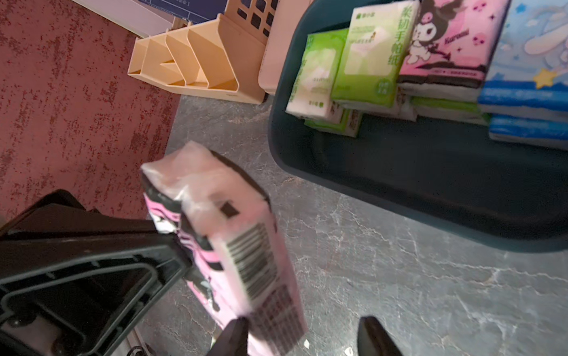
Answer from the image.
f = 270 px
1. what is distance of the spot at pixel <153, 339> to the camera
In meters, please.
0.49
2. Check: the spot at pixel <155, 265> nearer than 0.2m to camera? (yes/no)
yes
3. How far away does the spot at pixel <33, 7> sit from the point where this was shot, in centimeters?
47
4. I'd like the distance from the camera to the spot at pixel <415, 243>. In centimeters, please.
22
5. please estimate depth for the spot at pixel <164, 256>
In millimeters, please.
111
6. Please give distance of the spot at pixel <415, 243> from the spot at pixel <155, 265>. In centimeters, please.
19
